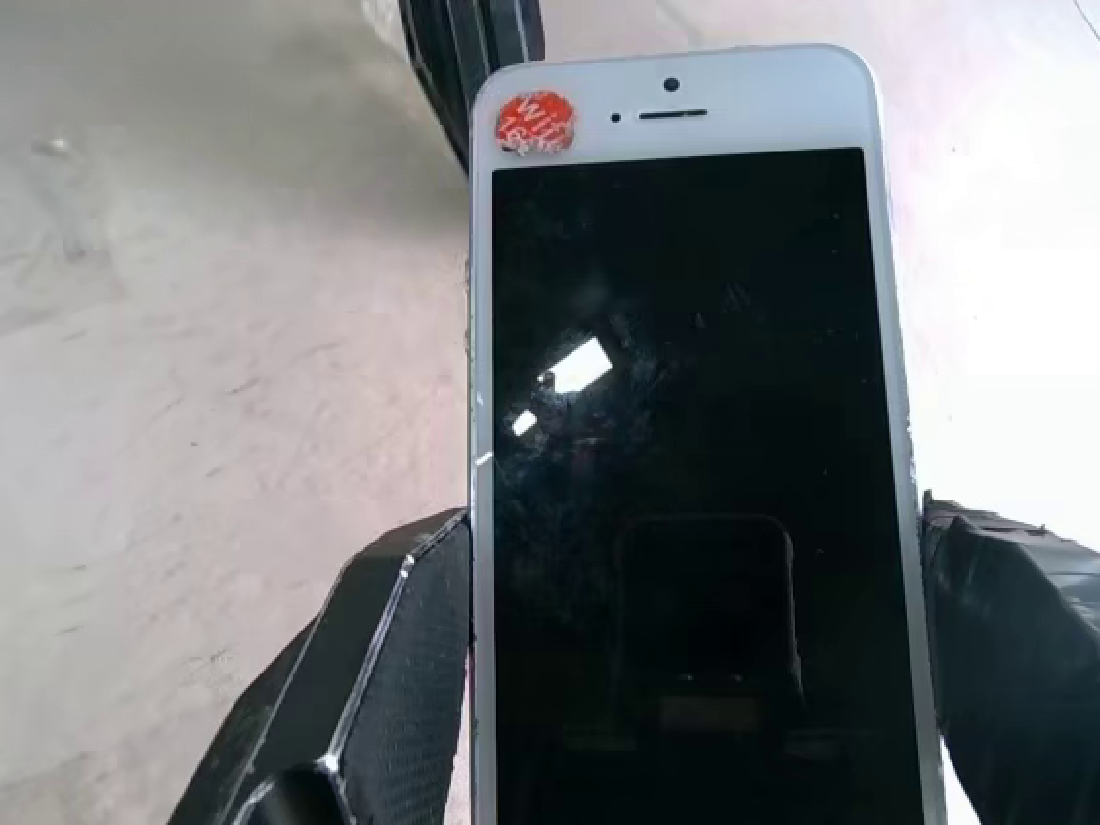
gripper opening for the red sticker ... 11 mm
the red sticker depth from viewpoint ... 109 mm
the white smartphone distance to camera ... 87 mm
